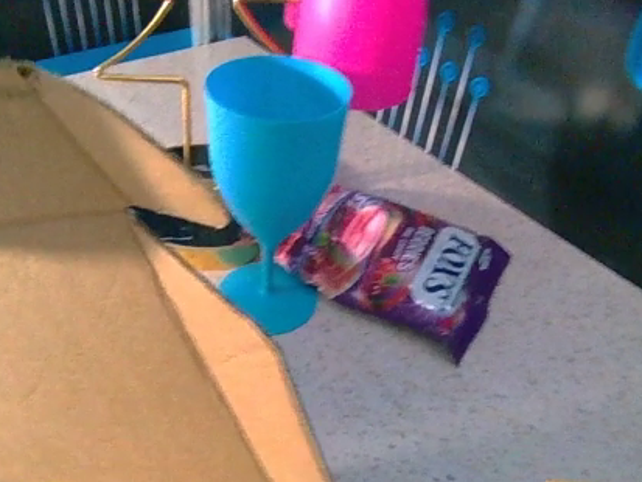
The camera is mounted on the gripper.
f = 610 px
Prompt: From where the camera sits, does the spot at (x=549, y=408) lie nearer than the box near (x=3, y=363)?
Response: no

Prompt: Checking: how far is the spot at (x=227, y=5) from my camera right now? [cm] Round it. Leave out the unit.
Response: 82

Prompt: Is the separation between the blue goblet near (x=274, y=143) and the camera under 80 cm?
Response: yes

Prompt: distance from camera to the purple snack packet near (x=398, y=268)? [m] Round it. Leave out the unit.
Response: 0.45

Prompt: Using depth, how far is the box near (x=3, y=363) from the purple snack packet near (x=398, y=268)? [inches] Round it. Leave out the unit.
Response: 12

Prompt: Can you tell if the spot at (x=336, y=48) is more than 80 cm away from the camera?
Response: no

